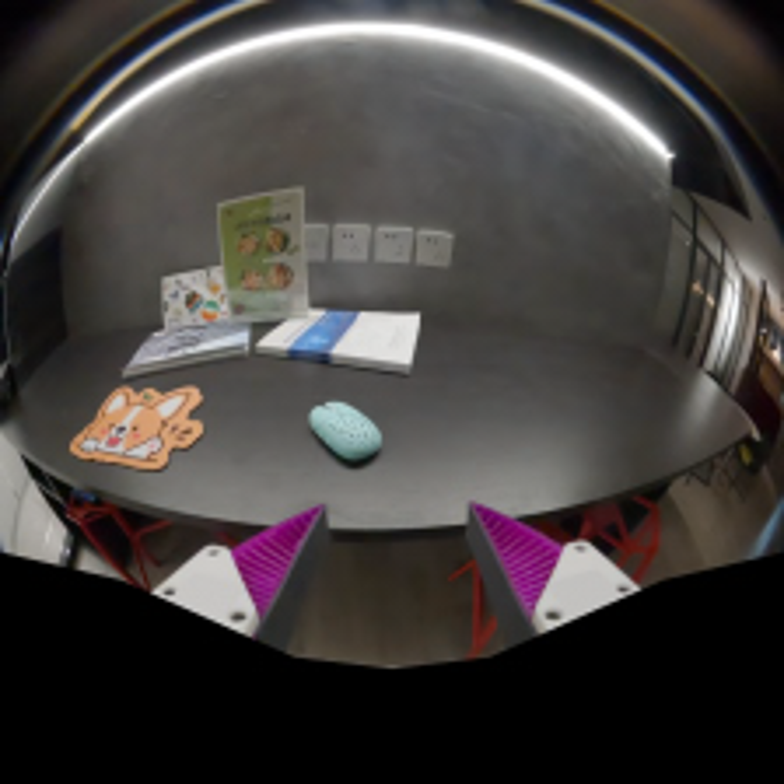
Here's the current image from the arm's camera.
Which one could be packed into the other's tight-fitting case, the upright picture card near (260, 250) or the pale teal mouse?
the pale teal mouse
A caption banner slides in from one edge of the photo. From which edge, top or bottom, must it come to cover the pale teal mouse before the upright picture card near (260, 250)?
bottom
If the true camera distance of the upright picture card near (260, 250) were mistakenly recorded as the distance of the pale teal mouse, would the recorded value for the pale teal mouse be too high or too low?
too high
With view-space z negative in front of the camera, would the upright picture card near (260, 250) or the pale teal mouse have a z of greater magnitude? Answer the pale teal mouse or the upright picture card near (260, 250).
the upright picture card
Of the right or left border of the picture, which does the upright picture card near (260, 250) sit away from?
right
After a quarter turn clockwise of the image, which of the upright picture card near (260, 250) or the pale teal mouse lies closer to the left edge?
the pale teal mouse
